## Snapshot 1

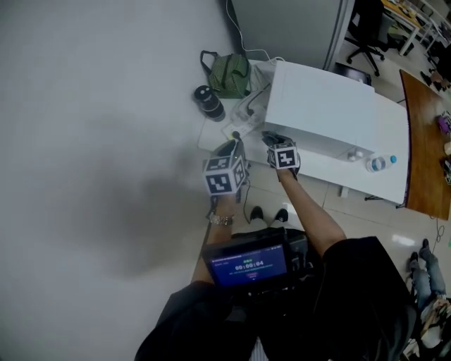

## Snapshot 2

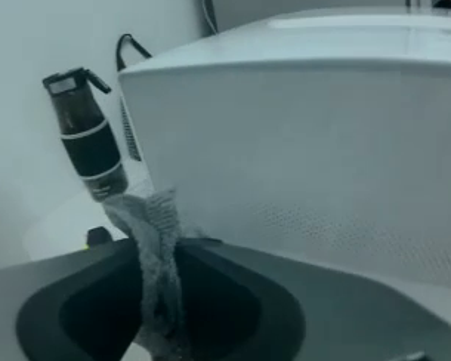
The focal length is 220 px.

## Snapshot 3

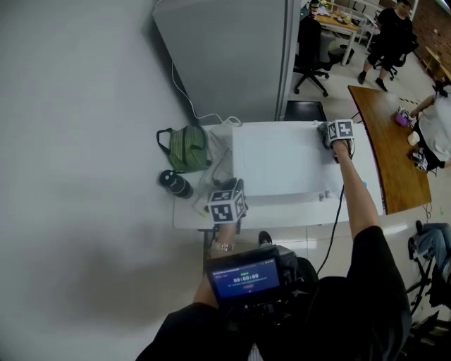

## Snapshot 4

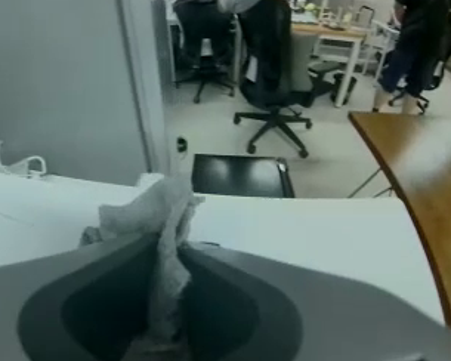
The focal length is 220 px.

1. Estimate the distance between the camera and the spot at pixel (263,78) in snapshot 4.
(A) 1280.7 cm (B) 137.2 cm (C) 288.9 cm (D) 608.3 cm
B
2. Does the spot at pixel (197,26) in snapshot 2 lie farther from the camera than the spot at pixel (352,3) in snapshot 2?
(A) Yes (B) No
A
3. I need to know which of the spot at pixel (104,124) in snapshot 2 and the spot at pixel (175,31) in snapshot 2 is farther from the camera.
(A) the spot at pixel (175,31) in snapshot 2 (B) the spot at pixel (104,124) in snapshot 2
A
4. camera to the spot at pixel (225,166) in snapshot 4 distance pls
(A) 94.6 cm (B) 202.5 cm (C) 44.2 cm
A
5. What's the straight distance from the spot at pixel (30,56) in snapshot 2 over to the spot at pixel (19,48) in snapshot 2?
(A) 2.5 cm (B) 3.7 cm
A
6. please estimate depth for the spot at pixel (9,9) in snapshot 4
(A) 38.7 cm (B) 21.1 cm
B
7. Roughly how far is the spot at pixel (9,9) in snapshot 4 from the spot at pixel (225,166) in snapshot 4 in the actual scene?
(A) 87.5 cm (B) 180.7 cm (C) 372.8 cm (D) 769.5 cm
A
